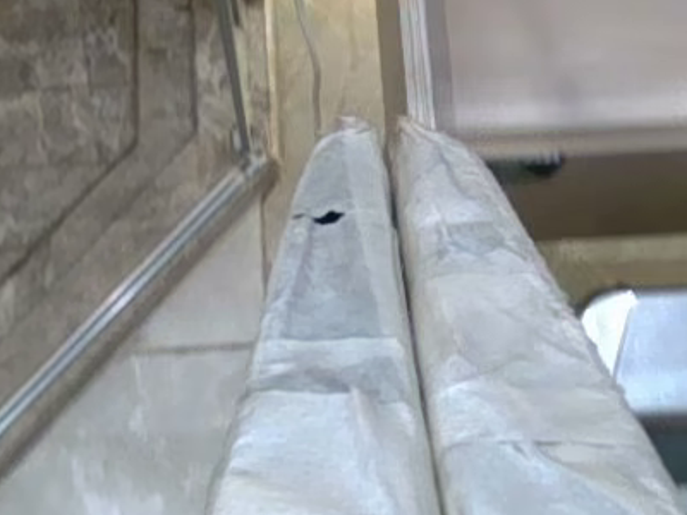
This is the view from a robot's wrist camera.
Prompt: What is the depth value of the spot at pixel (117, 198)? Use centimetres. Tell me briefly.
Response: Approximately 101.3 cm.

Prompt: distance camera the spot at pixel (588, 102)
Use centimetres. Tell me briefly.
Response: Depth: 82.8 cm.

Prompt: Find which of the spot at pixel (454, 14) and the spot at pixel (181, 440) lies farther from the camera. Tell me briefly.
Response: the spot at pixel (181, 440)

Prompt: Give me the depth of the spot at pixel (50, 215). Use centimetres. Answer in a sentence.
Response: It's about 99.9 cm away.

Prompt: Determine the distance from the spot at pixel (50, 215) to the spot at pixel (71, 225). Use centimetres. Tell me briefly.
Response: About 2.1 cm apart.

Prompt: Along the viewing direction, how far away is the spot at pixel (172, 57)? Use centimetres. Answer in a sentence.
Response: I'd say 106.4 cm.

Prompt: Tell me the distance from the viewpoint to the spot at pixel (71, 225). Use centimetres. Tell me briefly.
Response: About 99.9 cm.

Prompt: Could you work out the distance between the spot at pixel (181, 440) and the spot at pixel (172, 57)? Use centimetres. Answer in a sentence.
Response: I'd say 36.1 cm.

